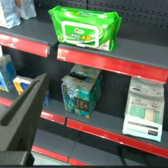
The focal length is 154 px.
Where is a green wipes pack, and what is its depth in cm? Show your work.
Position in the image: (85, 27)
Opposite edges: (53, 25), (117, 32)
Size in pixels = √((117 − 53)² + (32 − 25)²) = 64 px
Actual size ≈ 18.8 cm
Distance = focal length × actual size ÷ size in pixels = 154 × 18.8 ÷ 64 = 45.2 cm
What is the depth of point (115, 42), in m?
0.48
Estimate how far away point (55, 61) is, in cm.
86.9
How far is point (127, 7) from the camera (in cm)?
61.7
